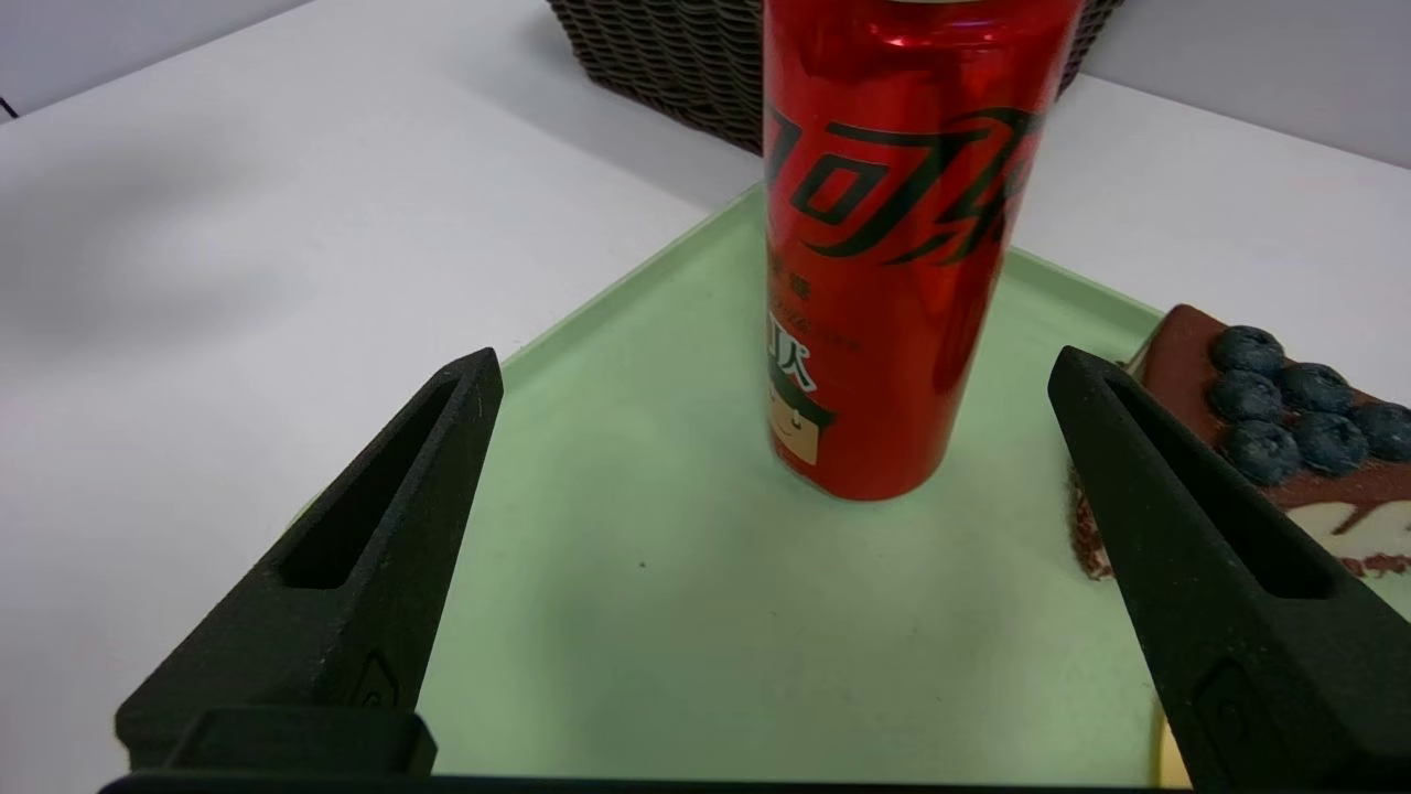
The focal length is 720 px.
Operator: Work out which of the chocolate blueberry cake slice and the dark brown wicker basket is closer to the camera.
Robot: The chocolate blueberry cake slice.
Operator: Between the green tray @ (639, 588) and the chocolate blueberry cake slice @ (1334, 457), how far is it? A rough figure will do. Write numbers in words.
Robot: One hundred seventy-eight millimetres.
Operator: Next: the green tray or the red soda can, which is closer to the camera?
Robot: The red soda can.
